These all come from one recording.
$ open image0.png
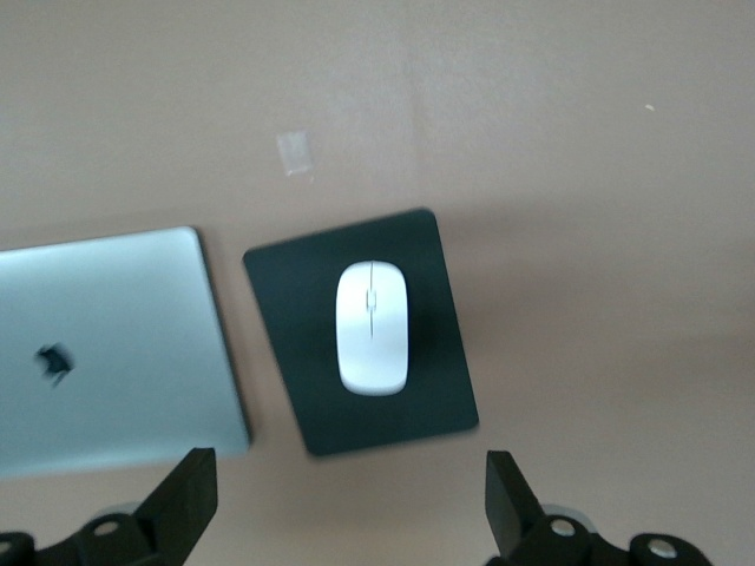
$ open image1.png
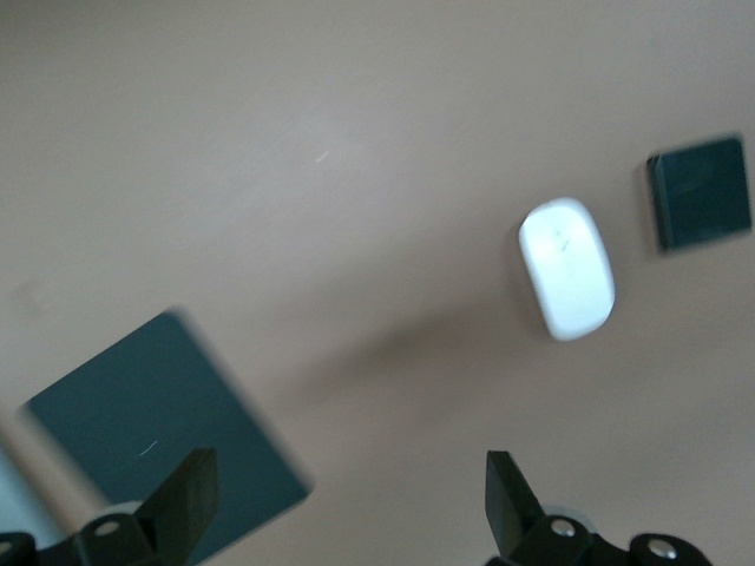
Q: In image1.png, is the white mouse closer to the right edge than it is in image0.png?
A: Yes
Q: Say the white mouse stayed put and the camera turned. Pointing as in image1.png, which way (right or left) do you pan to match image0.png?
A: Right
